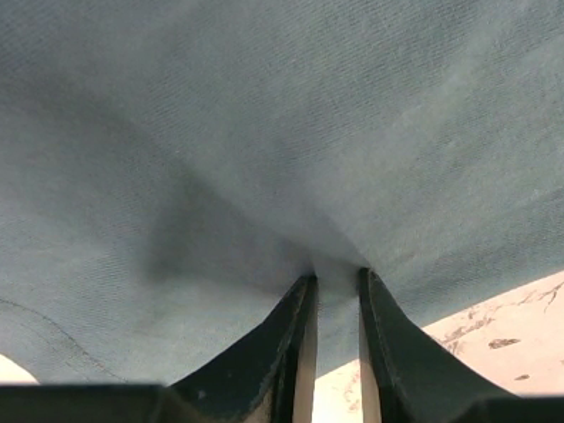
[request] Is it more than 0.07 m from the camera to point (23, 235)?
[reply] yes
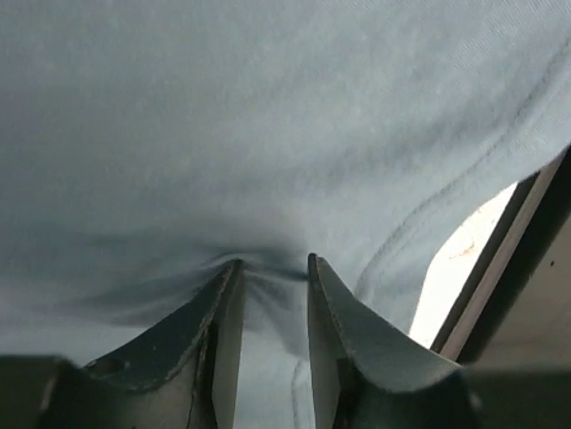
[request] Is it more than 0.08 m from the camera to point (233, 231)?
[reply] yes
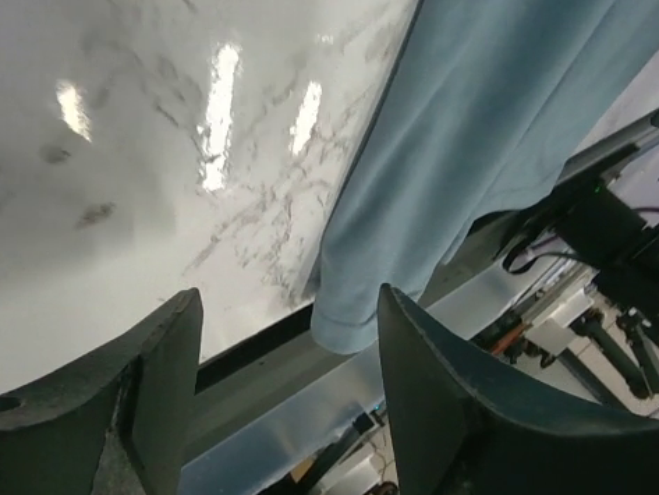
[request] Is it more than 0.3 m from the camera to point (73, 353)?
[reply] no
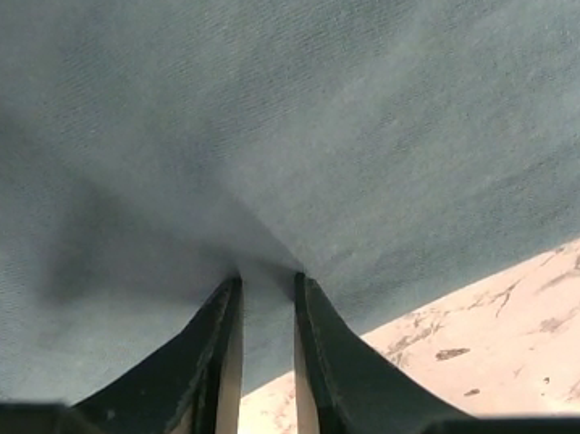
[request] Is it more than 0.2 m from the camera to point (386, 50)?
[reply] no
